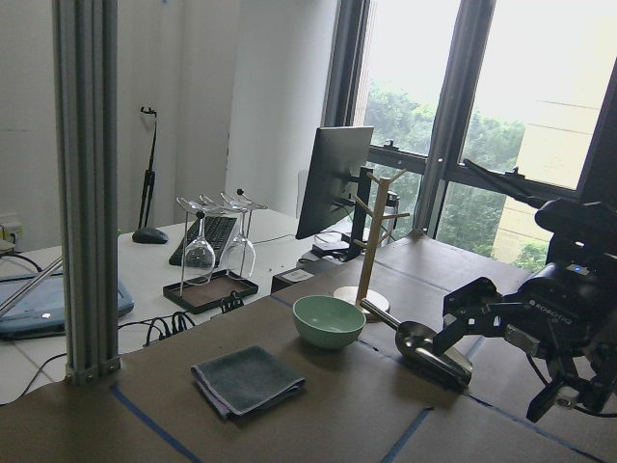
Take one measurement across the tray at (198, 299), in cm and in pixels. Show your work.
Physical span ≈ 20.3 cm
Opposite edges: (173, 302), (248, 281)
Apparent span = √((248 - 173)² + (302 - 281)²) = 78 px
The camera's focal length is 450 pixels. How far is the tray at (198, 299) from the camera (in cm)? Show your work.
Distance from the camera = focal length · physical span / apparent span = 450 · 20.3 / 78 = 117.1 cm
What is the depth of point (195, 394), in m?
0.632
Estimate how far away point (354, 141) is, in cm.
135.4
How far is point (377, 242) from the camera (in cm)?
97.2
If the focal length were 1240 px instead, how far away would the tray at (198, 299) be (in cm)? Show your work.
Distance from the camera = focal length · physical span / apparent span = 1240 · 20.3 / 78 = 322.7 cm
